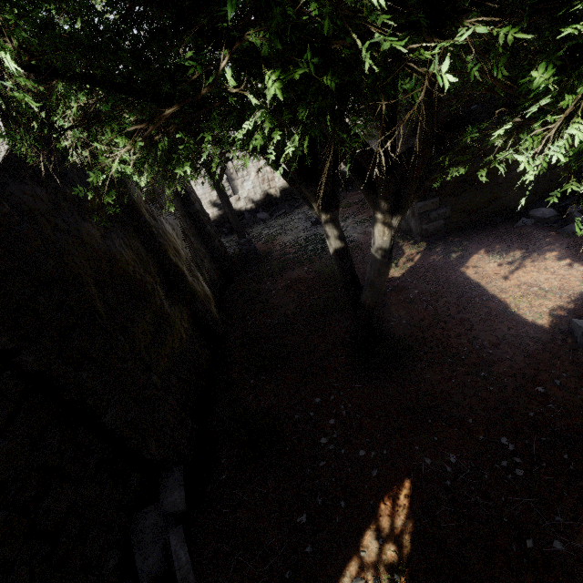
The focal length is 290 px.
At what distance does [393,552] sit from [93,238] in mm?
7182

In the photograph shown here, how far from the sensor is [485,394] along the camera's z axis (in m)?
5.51

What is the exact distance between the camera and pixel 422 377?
246 inches

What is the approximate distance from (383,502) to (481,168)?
9.84m

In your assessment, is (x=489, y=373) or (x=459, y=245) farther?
(x=459, y=245)

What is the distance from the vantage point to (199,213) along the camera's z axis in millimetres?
12375

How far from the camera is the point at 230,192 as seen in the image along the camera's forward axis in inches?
965

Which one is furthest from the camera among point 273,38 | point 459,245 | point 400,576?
point 459,245

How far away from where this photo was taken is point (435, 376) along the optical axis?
20.2 ft

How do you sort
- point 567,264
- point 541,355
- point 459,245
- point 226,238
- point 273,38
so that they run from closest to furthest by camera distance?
point 273,38
point 541,355
point 567,264
point 459,245
point 226,238

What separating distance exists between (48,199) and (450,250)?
1049cm

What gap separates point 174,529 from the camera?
14.2 ft

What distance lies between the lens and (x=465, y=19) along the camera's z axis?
4.98 ft

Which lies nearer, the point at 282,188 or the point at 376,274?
the point at 376,274

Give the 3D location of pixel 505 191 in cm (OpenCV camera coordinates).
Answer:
(721, -337, 984)

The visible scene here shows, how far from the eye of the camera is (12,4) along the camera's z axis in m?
1.70

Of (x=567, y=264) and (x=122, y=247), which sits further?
(x=567, y=264)

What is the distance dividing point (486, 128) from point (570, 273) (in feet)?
15.7

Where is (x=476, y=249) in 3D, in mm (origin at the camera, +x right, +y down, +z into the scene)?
(5907, -1350, 9289)

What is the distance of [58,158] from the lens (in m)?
5.40

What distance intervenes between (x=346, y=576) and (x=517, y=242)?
9.49 m

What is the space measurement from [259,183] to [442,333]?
1637 cm

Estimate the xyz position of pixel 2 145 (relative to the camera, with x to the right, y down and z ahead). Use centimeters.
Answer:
(-438, -222, 442)
